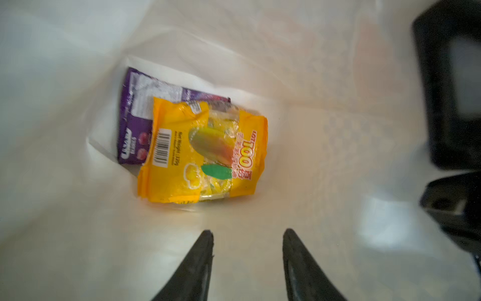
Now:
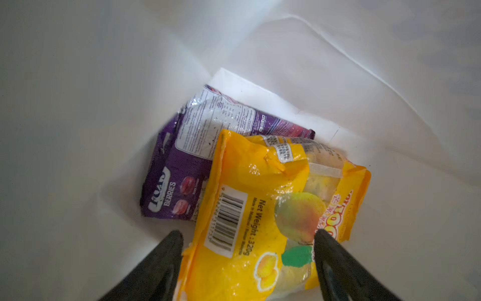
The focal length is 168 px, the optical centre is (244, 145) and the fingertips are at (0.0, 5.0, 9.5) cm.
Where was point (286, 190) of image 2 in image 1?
[195, 126]
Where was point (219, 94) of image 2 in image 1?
[156, 80]
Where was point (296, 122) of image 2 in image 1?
[216, 94]
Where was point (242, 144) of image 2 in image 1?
[168, 105]
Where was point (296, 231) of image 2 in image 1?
[211, 154]
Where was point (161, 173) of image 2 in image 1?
[125, 132]
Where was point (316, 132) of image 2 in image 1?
[231, 98]
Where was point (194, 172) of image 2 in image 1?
[146, 129]
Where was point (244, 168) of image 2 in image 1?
[168, 117]
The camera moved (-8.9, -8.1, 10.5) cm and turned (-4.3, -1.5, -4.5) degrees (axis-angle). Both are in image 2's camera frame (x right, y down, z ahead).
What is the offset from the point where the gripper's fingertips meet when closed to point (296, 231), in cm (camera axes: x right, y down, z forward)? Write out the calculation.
Same point in image 1: (211, 154)
Lens distortion: small
With the camera's turn undone = (211, 154) rotated by (4.3, 1.5, 4.5) degrees = (215, 139)
Parallax in y = 139 - 231 = -92 px
Pixels from centre = 139 - 145 = -6 px
Depth = (focal length × move down - pixels from centre × move ahead) / parallax = (168 × (-8.1) - (-6) × 10.5) / (-92) = (-1360.8 - (-63)) / (-92) = -1297.8 / (-92) = 14.1 cm
Right of the camera ≈ 4.3 cm
Down from the camera ≈ 6.8 cm
From the fingertips = (right, down, depth) - fingertips = (4.3, 6.8, 14.1) - (0.0, 5.0, 9.5) = (4.3, 1.8, 4.6) cm
Between the fingers? no
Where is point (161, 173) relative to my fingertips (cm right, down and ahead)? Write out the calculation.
Same point in image 1: (125, 132)
Lens distortion: small
With the camera's turn undone = (125, 132) rotated by (4.3, 1.5, 4.5) degrees = (132, 110)
Parallax in y = 110 - 173 = -63 px
Pixels from centre = 110 - 145 = -35 px
Depth = (focal length × move down - pixels from centre × move ahead) / parallax = (168 × (-8.1) - (-35) × 10.5) / (-63) = (-1360.8 - (-367.5)) / (-63) = -993.3 / (-63) = 15.8 cm
Right of the camera = (x - centre x) × depth / focal length = (161 - 244) × 15.8 / 168 = -7.8 cm
Down from the camera = (y - centre y) × depth / focal length = (173 - 145) × 15.8 / 168 = 2.6 cm
From the fingertips = (right, down, depth) - fingertips = (-7.8, 2.6, 15.8) - (0.0, 5.0, 9.5) = (-7.8, -2.4, 6.3) cm
Between the fingers? no
